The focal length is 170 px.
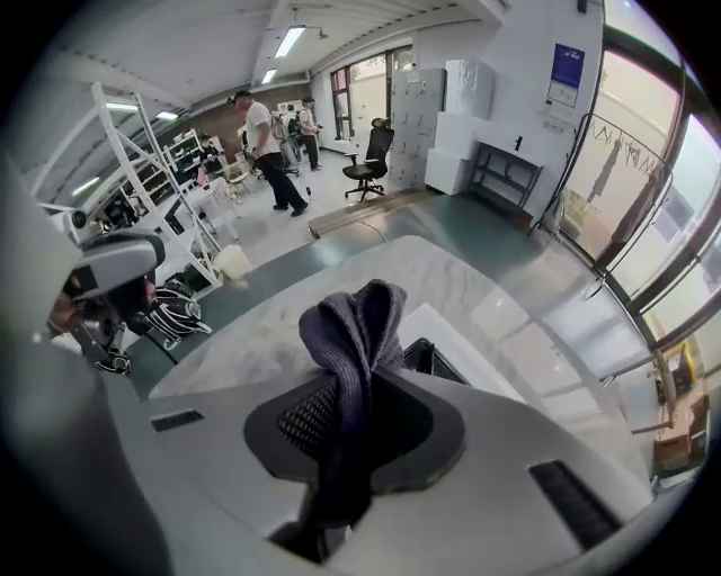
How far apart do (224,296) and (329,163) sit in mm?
4023

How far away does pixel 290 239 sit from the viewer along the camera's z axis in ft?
6.333

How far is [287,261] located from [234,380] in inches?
50.42

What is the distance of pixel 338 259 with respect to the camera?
4.299ft

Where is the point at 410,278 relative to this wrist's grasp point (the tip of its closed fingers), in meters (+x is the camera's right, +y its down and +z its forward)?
(0.085, -0.061, 0.160)

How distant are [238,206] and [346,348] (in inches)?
151.55

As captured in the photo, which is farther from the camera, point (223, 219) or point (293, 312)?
point (223, 219)

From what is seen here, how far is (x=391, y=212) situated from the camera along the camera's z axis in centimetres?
173.9

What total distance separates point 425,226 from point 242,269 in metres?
1.734

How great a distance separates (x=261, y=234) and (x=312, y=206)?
841mm

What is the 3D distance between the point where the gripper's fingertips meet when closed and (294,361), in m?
0.128

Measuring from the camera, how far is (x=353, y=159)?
2.188 metres

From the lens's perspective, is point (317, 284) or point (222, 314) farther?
point (222, 314)

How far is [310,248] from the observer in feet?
4.651

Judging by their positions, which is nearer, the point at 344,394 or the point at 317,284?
the point at 344,394

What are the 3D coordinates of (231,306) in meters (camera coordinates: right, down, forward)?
(-0.970, 0.171, 1.086)

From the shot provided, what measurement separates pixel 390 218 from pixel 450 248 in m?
0.644

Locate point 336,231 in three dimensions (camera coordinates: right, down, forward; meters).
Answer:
(-0.264, -0.539, 1.697)

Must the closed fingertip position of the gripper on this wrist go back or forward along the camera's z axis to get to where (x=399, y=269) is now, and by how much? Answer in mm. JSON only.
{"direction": "forward", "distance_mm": 172}

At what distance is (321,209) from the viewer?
2.282 metres

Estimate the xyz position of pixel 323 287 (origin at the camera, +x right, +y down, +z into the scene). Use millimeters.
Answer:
(-60, 6, 265)

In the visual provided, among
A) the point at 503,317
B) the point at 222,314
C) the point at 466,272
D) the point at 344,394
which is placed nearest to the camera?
the point at 344,394

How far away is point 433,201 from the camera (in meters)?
1.786

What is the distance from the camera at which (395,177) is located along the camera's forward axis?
2.578 metres

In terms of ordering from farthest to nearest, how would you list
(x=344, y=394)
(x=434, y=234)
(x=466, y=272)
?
(x=434, y=234) > (x=466, y=272) > (x=344, y=394)

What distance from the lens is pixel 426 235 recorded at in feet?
4.648

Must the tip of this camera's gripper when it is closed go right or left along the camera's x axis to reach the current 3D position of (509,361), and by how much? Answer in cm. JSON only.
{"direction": "right", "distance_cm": 20.6}
